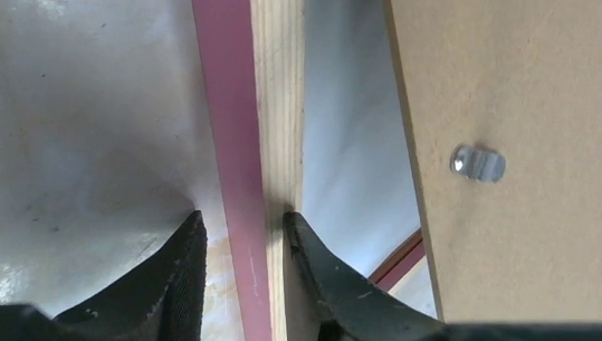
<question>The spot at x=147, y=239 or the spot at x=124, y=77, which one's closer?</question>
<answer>the spot at x=124, y=77</answer>
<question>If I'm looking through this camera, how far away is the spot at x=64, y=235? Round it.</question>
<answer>around 11 centimetres</answer>
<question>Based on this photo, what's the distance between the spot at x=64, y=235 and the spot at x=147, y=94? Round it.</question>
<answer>around 4 centimetres</answer>
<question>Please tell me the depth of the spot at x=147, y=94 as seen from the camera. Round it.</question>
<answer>around 11 centimetres</answer>
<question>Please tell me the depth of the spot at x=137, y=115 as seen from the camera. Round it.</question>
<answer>around 11 centimetres</answer>
